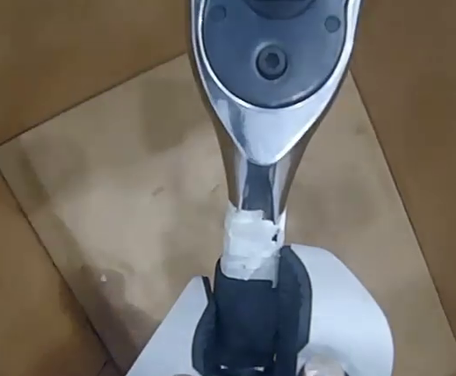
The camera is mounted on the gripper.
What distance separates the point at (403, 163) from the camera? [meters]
The camera is 0.252 meters from the point at (403, 163).

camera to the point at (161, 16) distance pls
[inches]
Maybe 8.1 inches.

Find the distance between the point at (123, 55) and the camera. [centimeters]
The camera is 22.6 centimeters from the point at (123, 55).

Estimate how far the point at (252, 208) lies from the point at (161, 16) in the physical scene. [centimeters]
Roughly 13.4 centimeters.

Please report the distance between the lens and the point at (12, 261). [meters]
Close to 0.221 meters.

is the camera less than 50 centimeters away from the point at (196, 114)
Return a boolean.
true

